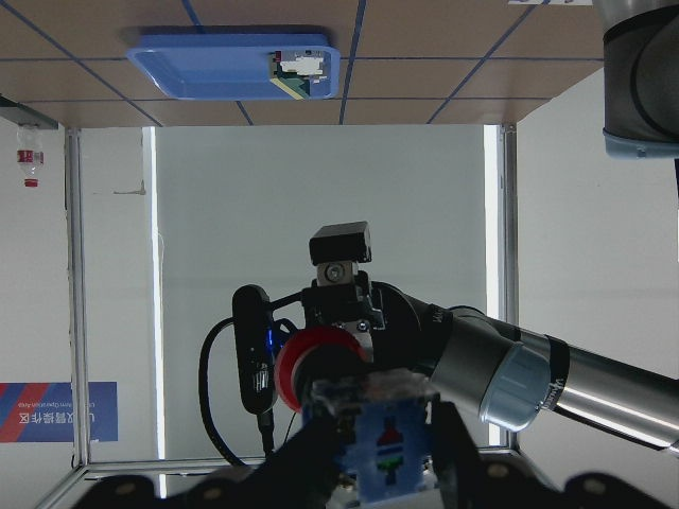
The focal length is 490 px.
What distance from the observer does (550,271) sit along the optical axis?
2494 millimetres

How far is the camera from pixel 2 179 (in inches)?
93.04

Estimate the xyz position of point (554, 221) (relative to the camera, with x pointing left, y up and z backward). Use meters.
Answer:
(-1.069, 0.169, -2.483)

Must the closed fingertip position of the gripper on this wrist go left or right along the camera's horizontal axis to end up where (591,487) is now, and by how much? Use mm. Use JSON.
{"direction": "right", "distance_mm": 40}

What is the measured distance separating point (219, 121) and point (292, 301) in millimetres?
1044

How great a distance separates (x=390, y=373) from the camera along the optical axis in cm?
16.1

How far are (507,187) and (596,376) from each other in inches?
34.21

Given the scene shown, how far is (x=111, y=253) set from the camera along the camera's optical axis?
2.432 meters

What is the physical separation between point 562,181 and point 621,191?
304mm

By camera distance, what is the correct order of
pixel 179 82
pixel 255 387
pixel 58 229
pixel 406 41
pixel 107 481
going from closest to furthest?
1. pixel 107 481
2. pixel 255 387
3. pixel 406 41
4. pixel 179 82
5. pixel 58 229

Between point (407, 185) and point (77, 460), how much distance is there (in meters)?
1.806

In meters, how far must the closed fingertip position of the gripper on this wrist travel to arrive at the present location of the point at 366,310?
0.124

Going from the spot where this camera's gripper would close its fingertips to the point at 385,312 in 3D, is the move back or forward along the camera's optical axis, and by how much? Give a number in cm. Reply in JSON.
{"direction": "forward", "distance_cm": 19.6}

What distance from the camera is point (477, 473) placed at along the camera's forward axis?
11.0cm

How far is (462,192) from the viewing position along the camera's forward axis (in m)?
2.486

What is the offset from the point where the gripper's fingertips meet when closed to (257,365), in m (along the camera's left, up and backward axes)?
(0.072, -0.022, -0.194)

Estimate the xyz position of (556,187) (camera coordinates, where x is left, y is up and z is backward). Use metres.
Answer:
(-1.077, 0.339, -2.476)

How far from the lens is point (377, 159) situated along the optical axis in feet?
8.104

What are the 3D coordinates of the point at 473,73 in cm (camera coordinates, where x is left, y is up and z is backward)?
(-25.9, 35.6, -96.9)

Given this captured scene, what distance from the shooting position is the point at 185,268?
247.7cm

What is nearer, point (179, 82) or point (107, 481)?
point (107, 481)

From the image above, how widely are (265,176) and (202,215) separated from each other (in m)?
0.374

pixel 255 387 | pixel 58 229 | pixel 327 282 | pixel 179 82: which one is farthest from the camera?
pixel 58 229

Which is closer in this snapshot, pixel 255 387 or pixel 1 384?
pixel 255 387

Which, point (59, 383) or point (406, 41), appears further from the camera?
point (59, 383)

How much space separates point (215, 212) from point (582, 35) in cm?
196.4

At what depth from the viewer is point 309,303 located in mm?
302
